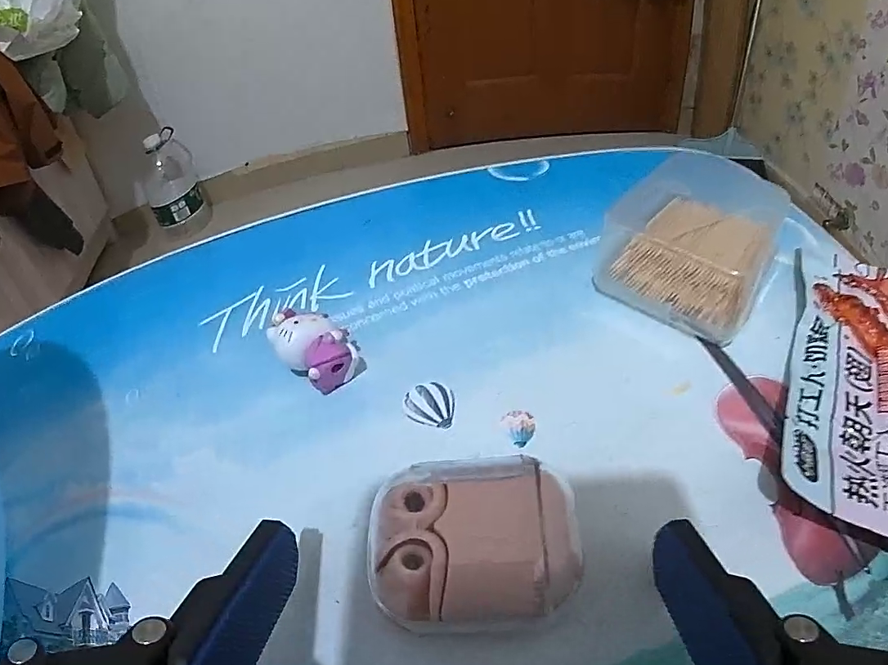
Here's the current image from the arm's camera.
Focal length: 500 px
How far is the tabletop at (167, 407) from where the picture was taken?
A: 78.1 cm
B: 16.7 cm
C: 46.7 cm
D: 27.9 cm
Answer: B
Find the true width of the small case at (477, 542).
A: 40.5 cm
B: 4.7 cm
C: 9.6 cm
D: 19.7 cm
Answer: B
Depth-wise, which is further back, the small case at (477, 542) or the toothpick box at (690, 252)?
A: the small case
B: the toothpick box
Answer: B
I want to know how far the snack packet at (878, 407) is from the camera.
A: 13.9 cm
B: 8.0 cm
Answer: A
